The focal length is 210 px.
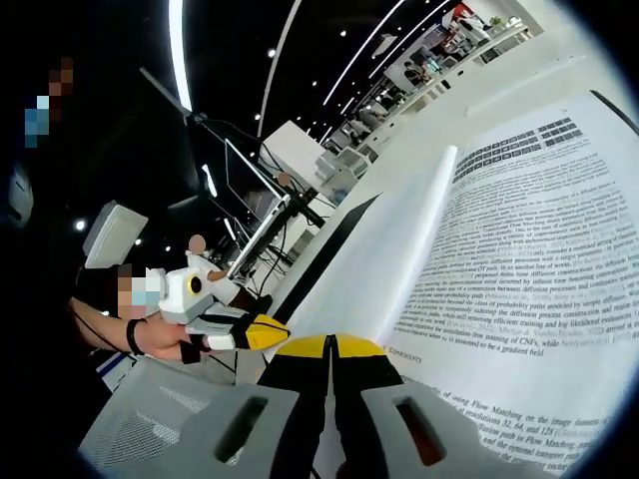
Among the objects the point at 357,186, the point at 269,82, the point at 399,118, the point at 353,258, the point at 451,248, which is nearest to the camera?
the point at 451,248

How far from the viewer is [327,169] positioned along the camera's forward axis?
12.555ft

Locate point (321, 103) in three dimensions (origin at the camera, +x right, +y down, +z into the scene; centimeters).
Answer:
(-16.1, -373.8, 466.3)

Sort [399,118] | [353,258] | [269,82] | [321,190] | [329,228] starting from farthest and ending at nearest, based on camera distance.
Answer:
[321,190]
[269,82]
[399,118]
[329,228]
[353,258]

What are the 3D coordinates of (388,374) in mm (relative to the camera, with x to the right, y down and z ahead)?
(24, 51, 69)

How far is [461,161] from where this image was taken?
152 mm

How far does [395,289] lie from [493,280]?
0.067 metres

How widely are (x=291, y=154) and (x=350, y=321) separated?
4675 millimetres

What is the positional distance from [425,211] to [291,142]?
4.877 meters

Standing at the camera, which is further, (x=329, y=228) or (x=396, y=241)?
(x=329, y=228)

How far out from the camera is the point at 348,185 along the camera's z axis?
3.709 metres

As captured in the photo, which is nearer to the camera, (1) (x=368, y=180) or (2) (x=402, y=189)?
(2) (x=402, y=189)

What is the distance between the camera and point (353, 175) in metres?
3.360

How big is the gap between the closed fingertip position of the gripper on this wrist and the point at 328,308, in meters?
0.065

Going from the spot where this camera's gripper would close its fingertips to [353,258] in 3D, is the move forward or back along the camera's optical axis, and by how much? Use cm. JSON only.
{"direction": "forward", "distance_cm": 10.5}

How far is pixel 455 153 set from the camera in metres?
0.173

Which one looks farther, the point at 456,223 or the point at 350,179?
the point at 350,179

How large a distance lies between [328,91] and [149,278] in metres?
5.868

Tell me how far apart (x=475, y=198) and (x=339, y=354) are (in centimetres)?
12.0

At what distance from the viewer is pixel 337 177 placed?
3.749m

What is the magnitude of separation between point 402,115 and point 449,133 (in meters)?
2.412

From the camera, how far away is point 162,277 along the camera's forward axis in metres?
0.204

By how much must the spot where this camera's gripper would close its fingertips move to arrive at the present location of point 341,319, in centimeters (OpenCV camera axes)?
(0.7, -0.4, 3.1)

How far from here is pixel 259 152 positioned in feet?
14.556

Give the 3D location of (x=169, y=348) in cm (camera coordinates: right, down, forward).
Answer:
(-23.1, 15.2, 21.4)

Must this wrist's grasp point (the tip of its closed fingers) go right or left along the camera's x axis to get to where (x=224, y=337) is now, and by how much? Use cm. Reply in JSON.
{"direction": "left", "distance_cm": 12.7}

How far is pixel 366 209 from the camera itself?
33.7 centimetres
